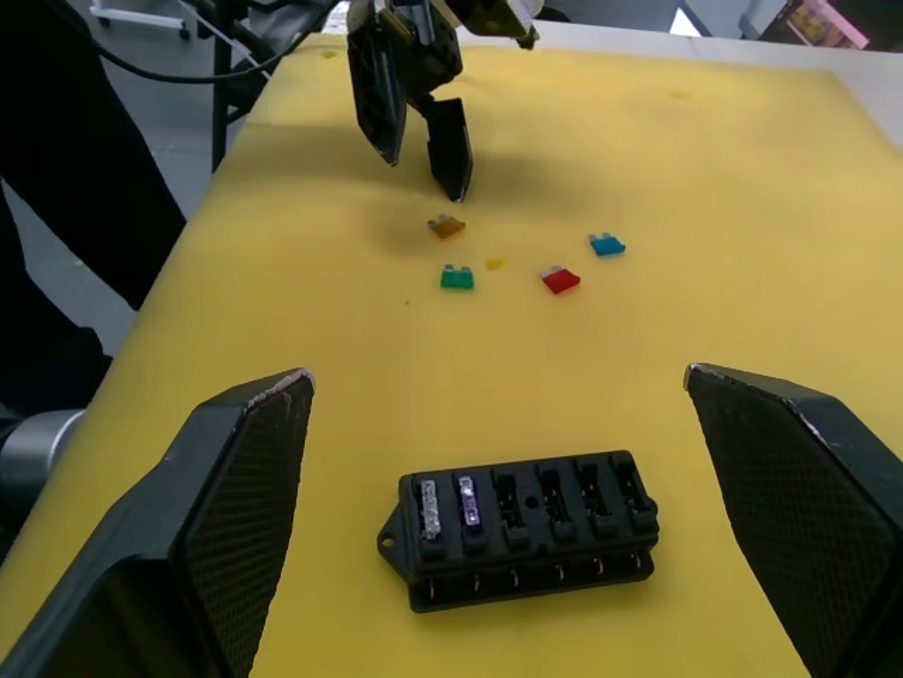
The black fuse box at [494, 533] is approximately 1.9 inches in width.
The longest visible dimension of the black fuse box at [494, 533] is 4.1 inches.
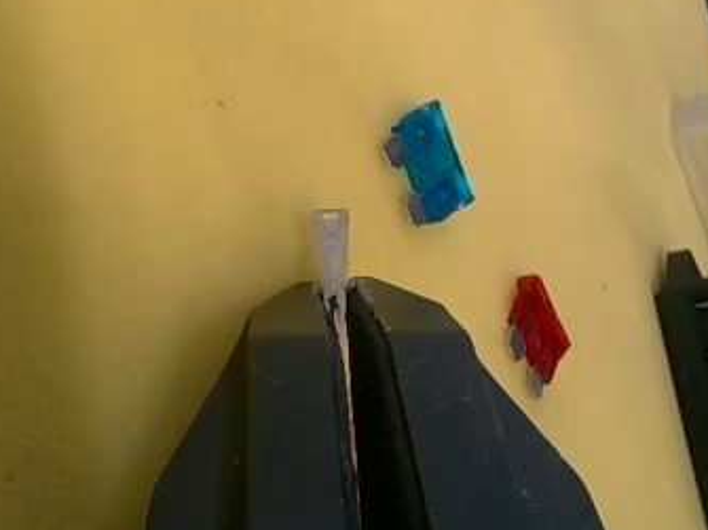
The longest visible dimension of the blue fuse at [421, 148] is 0.7 inches.
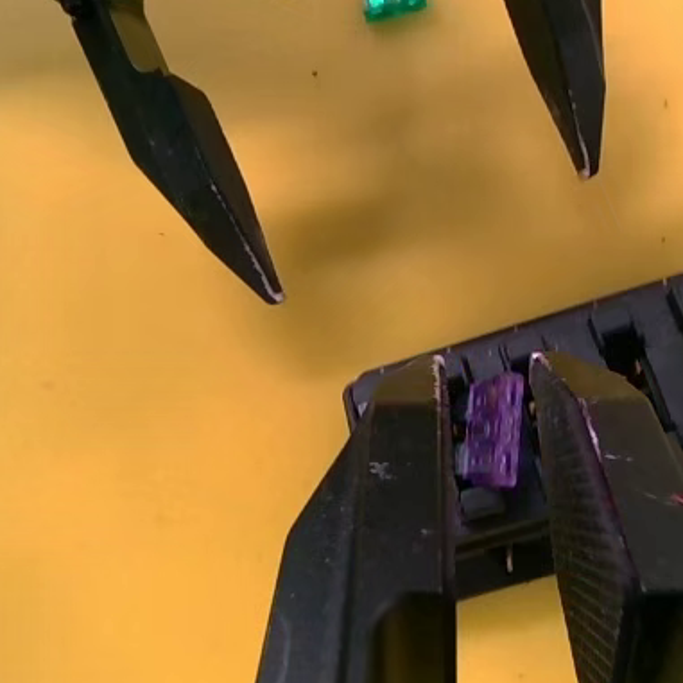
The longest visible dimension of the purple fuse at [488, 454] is 0.7 inches.
